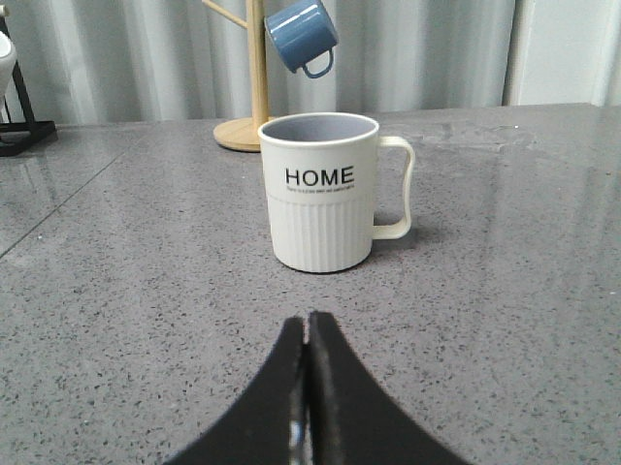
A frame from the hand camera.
- When you look at this photo, can you tell me which of the two, the spot at (69, 292) or the spot at (266, 382), is positioned farther away from the camera that took it?
- The spot at (69, 292)
- Checking: how far is the spot at (266, 382) from the spot at (78, 39) in cm?
- 78 cm
- Say which is more distant from the camera: the spot at (174, 325) or the spot at (303, 132).
- The spot at (303, 132)
- Estimate the camera's range to the spot at (304, 232). (in cm)
- 32 cm
- is the camera less than 100 cm away from the spot at (565, 57)
Yes or no?
- Yes
- What distance separates the spot at (78, 39) from the camera in cm?
- 72 cm
